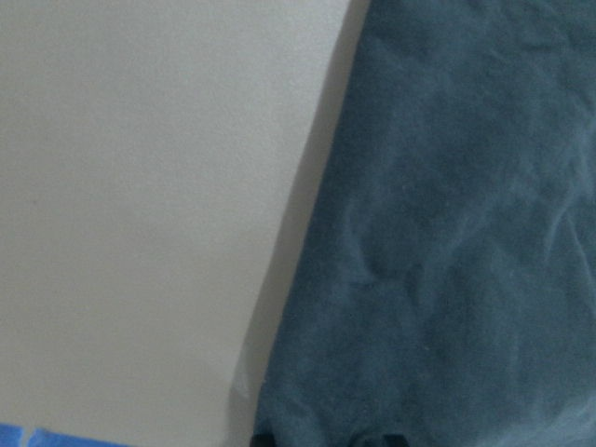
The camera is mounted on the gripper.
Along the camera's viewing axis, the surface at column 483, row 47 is 6 in out.
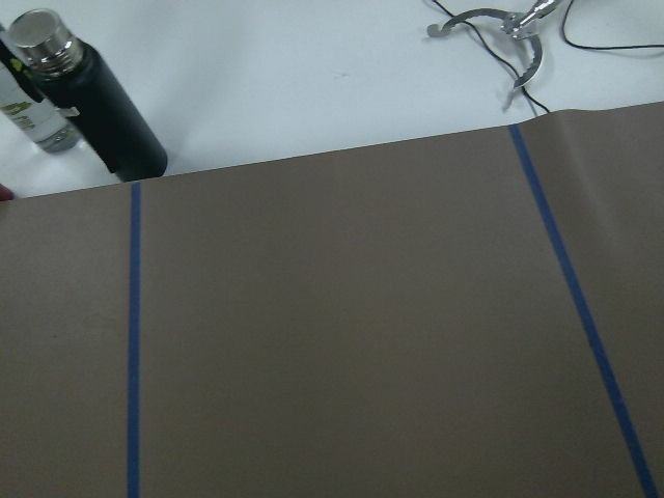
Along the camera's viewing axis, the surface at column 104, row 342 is 17 in out.
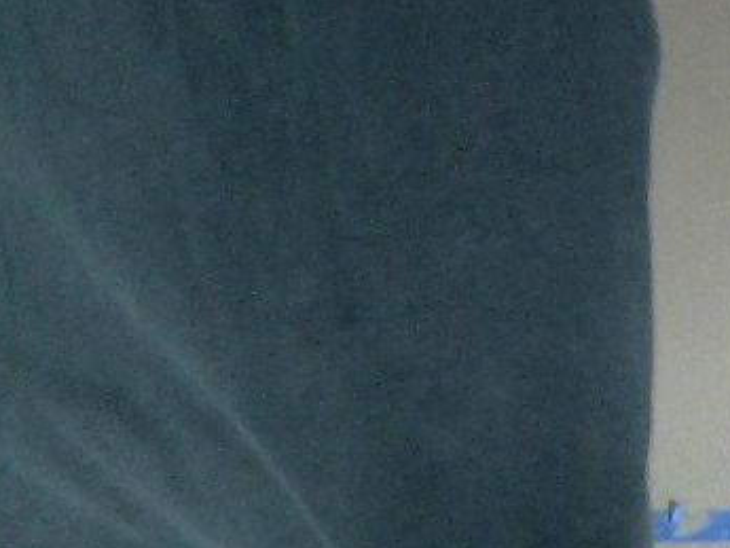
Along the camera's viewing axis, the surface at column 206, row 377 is 8 in out.
